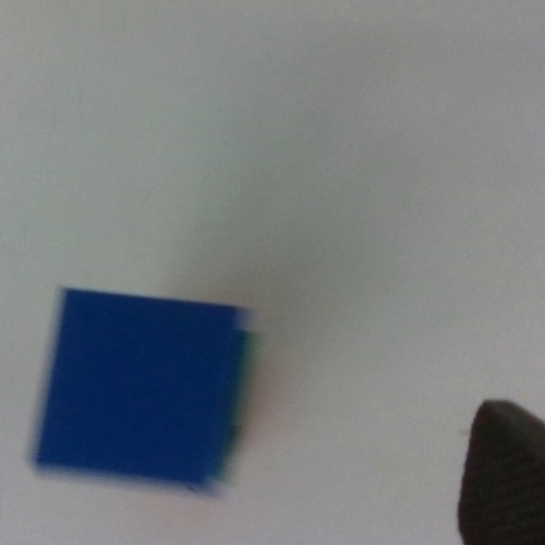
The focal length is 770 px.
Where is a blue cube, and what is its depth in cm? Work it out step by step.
Pixel: (142, 384)
Endpoints: (130, 479), (157, 299)
Size in the image = √((157 − 130)² + (479 − 299)²) = 182 px
Physical size ≈ 5.1 cm
Distance = focal length × physical size ÷ size in the image = 770 × 5.1 ÷ 182 = 21.6 cm
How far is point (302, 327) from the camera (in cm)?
35.6
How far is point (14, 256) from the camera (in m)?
0.369
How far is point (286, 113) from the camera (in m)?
0.383
